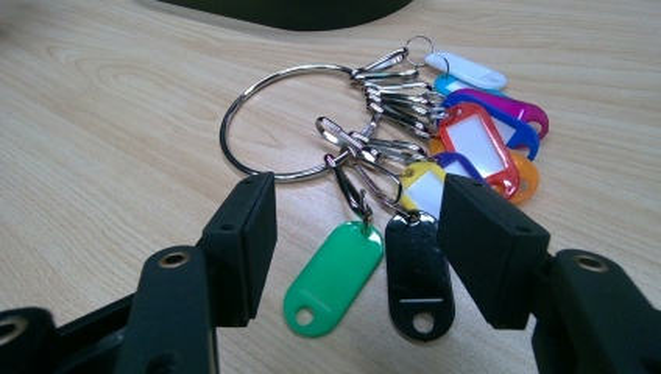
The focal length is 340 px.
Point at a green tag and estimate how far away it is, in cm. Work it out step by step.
Pixel: (326, 285)
Endpoints: (309, 261), (357, 294)
Size in pixels = sqrt((357 - 309)^2 + (294 - 261)^2) = 58 px
Real size: about 2.1 cm
Depth = focal length * real size / size in pixels = 340 * 2.1 / 58 = 12.3 cm
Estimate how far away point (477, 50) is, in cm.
20.1
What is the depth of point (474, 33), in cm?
21.2
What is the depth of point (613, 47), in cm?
18.9
